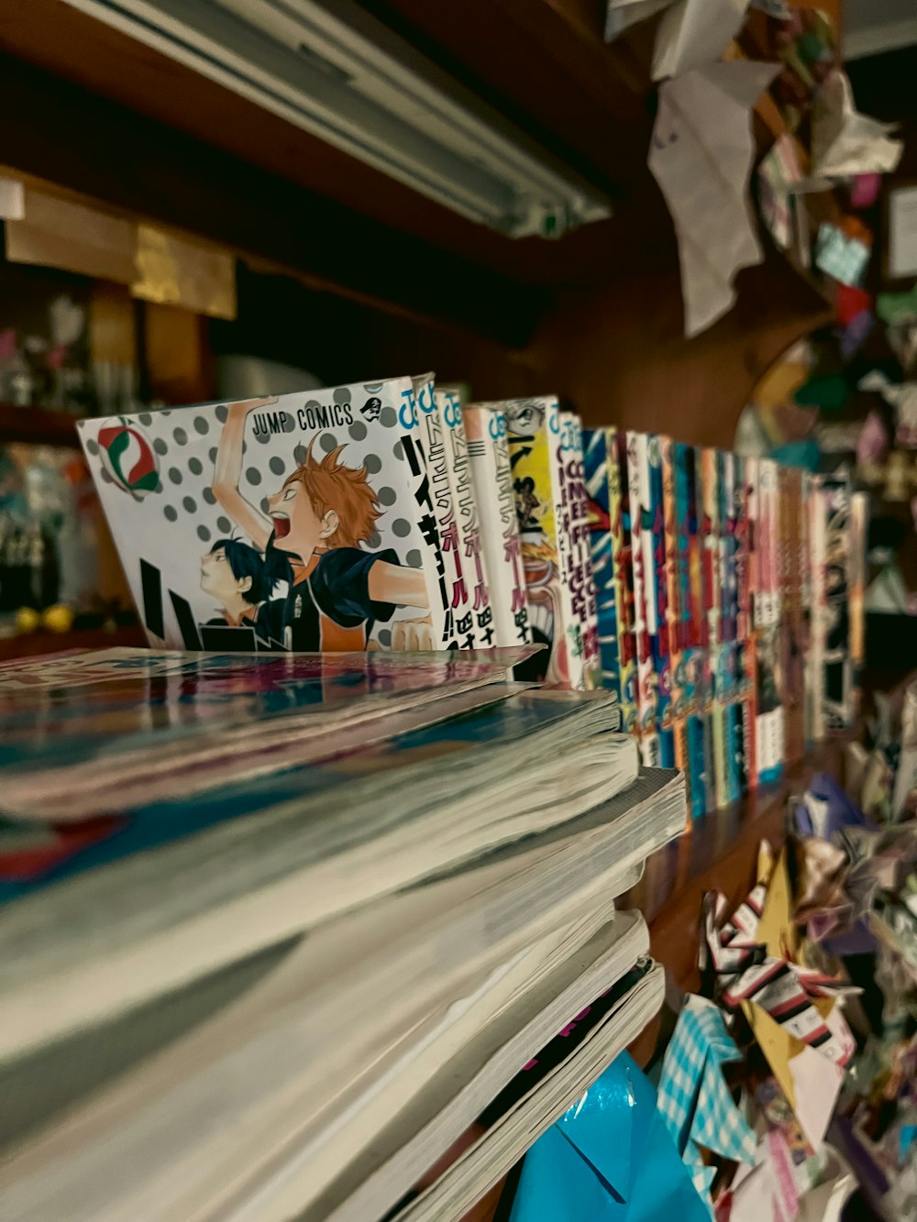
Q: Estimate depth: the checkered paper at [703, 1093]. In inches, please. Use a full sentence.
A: The depth of the checkered paper at [703, 1093] is 17 inches.
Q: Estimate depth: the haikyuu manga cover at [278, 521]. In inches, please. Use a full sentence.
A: The depth of the haikyuu manga cover at [278, 521] is 14 inches.
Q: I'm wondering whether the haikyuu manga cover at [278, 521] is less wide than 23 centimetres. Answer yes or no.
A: Yes.
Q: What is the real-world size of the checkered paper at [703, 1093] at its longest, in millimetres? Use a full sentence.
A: At full length, the checkered paper at [703, 1093] measures close to 87 millimetres.
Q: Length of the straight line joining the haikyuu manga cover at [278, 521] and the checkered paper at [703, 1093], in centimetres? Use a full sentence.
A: The direct distance between the haikyuu manga cover at [278, 521] and the checkered paper at [703, 1093] works out to 30 centimetres.
